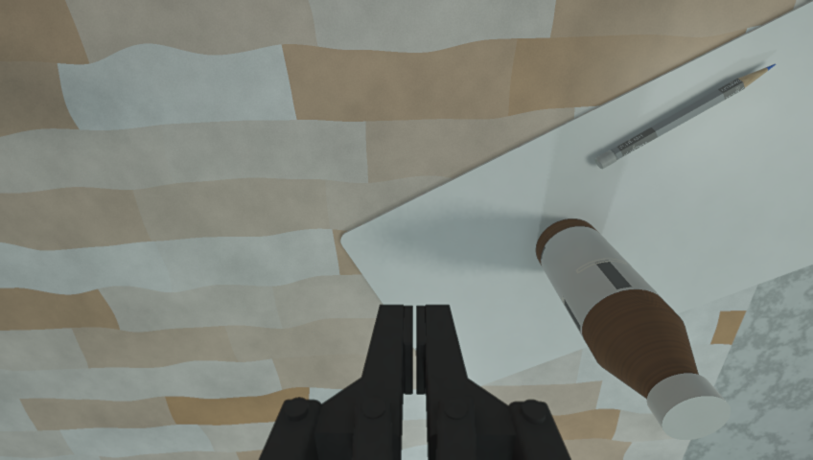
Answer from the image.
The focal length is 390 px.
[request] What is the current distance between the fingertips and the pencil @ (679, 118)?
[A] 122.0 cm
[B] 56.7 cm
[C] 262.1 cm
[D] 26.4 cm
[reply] D
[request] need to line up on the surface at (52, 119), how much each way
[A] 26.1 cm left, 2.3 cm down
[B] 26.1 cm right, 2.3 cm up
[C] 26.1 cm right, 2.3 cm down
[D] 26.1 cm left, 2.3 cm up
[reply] D
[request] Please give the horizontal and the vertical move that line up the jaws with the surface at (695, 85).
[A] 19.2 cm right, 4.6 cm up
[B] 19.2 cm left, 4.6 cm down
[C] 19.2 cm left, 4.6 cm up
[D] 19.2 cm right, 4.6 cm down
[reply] A
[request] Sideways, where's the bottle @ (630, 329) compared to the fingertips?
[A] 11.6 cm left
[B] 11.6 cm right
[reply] B
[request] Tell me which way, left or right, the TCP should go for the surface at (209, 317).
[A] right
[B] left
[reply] B
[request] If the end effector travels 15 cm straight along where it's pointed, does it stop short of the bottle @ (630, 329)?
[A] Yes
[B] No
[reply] B
